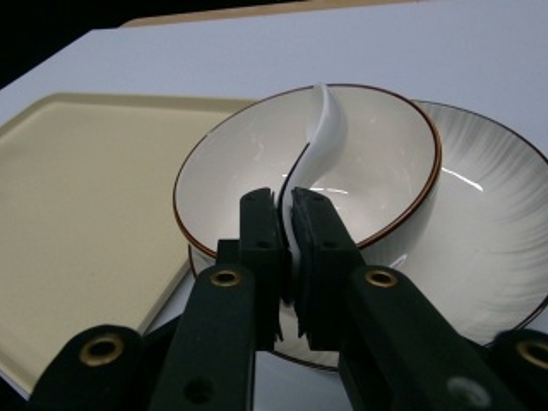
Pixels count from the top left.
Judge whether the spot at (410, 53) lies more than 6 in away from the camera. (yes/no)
yes

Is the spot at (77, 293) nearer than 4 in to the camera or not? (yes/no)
no

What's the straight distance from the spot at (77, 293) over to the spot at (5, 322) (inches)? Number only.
2.0

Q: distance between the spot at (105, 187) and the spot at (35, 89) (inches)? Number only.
13.8

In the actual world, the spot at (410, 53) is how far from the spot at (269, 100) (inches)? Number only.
8.4

